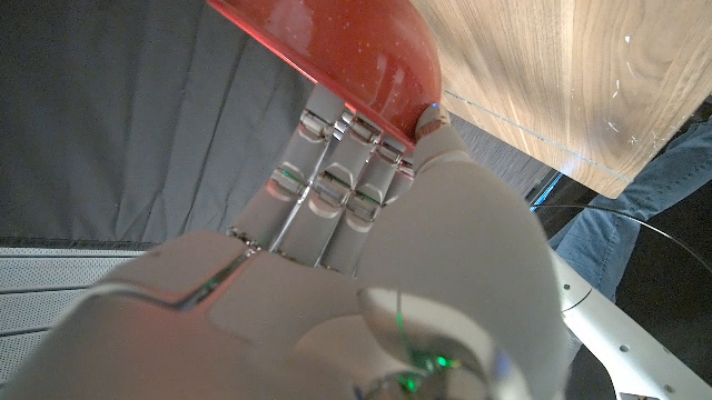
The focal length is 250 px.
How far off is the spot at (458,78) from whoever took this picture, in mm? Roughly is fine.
About 548 mm.
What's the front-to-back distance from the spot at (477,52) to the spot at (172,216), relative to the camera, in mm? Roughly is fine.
About 379 mm.
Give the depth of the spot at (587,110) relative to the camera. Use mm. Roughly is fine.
About 338 mm.
